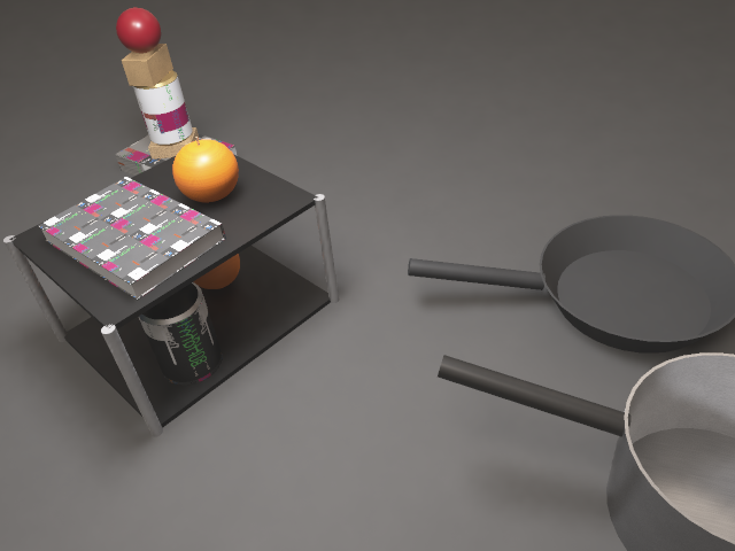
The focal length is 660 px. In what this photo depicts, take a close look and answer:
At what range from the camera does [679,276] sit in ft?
2.85

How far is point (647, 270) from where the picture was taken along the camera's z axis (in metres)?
0.88

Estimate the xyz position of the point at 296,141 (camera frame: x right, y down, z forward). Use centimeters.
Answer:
(-13.2, -24.9, 122.4)

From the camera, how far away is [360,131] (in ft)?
4.05

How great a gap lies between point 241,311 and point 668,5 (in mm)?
1349

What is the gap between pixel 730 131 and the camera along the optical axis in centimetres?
113.7

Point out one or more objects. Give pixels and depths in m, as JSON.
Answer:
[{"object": "can", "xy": [164, 110], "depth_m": 1.084}, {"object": "ball", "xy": [138, 30], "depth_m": 0.997}, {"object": "book", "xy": [132, 235], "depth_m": 0.711}, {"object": "box", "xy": [147, 67], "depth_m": 1.027}]

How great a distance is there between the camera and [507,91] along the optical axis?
1.31 m

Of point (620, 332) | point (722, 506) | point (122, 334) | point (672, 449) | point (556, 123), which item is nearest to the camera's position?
point (722, 506)

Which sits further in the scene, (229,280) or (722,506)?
(229,280)

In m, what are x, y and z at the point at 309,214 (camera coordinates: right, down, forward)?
(-0.092, -0.098, 1.045)

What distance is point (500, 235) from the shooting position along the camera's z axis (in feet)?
3.17

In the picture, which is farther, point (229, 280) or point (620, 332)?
point (229, 280)

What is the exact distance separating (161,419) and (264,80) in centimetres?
90.7

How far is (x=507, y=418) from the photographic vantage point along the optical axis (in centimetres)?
72.3

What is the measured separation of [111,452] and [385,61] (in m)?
1.05

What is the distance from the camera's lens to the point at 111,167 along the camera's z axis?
1.20 metres

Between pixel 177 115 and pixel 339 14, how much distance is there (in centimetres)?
78.0
